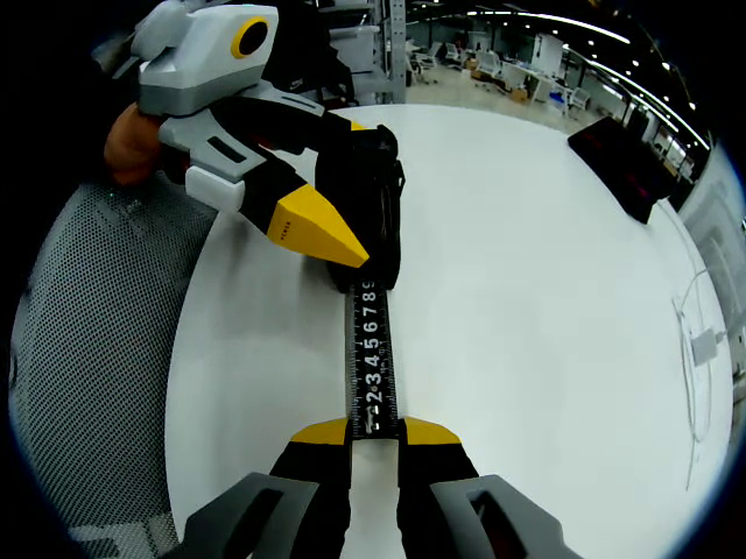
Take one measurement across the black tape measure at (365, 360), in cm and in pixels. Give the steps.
Physical size ≈ 2.3 cm
Edges: (346, 362), (392, 358)
Size in pixels = √((392 - 346)² + (362 - 358)²) = 46 px
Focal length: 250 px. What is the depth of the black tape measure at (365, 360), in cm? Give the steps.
Depth = focal length × physical size / size in pixels = 250 × 2.3 / 46 = 12.5 cm
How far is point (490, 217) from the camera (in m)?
0.187
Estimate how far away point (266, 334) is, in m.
0.151
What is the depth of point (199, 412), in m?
0.126
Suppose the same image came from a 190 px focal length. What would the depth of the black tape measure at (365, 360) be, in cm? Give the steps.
Depth = focal length × physical size / size in pixels = 190 × 2.3 / 46 = 9.5 cm
